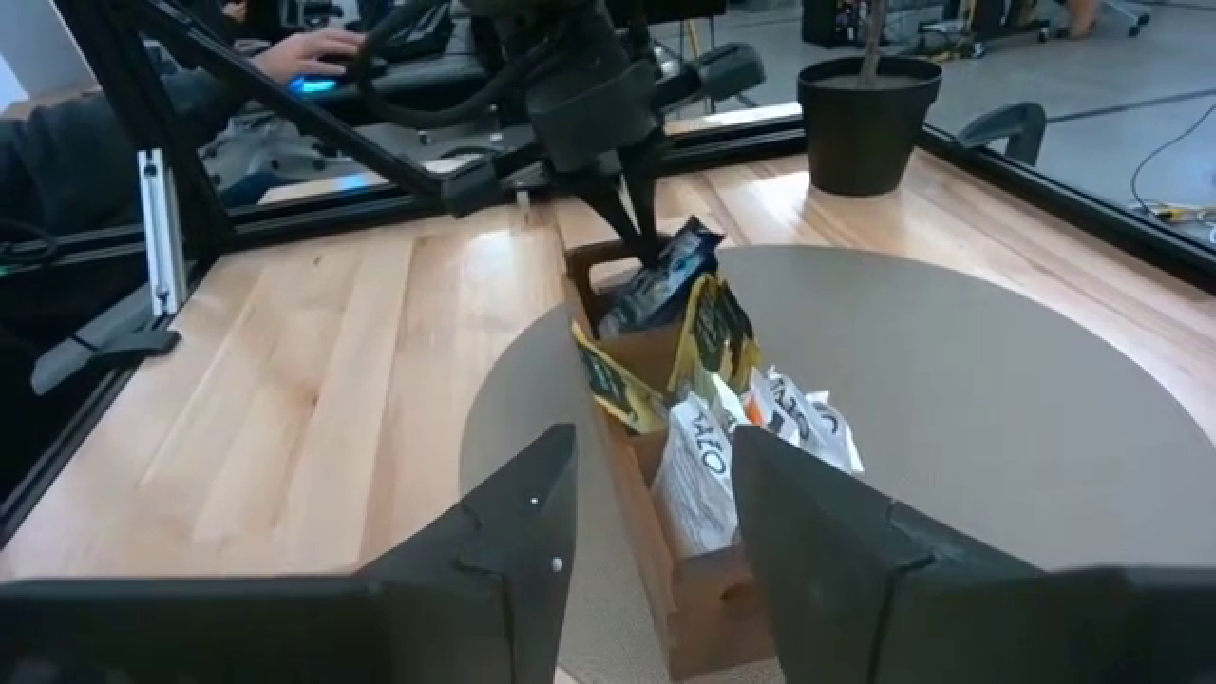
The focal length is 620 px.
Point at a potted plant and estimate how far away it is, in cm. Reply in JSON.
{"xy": [867, 94], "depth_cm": 50.0}
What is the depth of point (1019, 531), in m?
0.27
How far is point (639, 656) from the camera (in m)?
0.24
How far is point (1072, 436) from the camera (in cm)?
31.0
